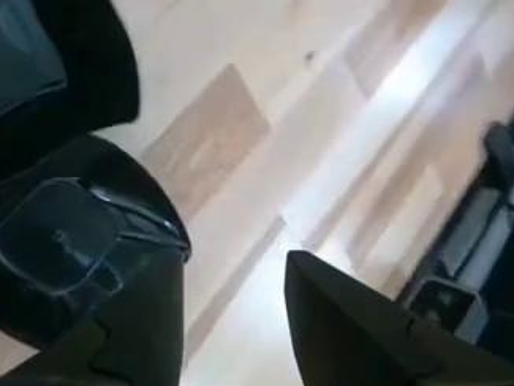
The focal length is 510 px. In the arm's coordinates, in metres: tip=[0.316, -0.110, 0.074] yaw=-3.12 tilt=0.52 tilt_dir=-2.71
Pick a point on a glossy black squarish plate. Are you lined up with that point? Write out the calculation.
Glossy black squarish plate: pixel (52, 239)
Spot straight below the gripper: (90, 199)
Offset right in the picture ≈ -0.016 m
Offset up in the picture ≈ -0.016 m
Picture right, in the arm's axes = (cos(yaw), sin(yaw)) = (cos(-3.12), sin(-3.12)) = (-1.000, -0.022)
Picture up, in the arm's axes = (-sin(yaw), cos(yaw)) = (0.022, -1.000)
Move = offset right * picture right + offset up * picture up = -0.016 * (-1.000, -0.022) + (-0.016) * (0.022, -1.000) = (0.016, 0.016) m
Target = tip + move = (0.316, -0.110) + (0.016, 0.016) = (0.332, -0.094) m
Length of the move = sqrt(0.016^2 + 0.016^2) = 0.023 m
Lined up (within 0.02 m)? 0.023 >= 0.02, so no
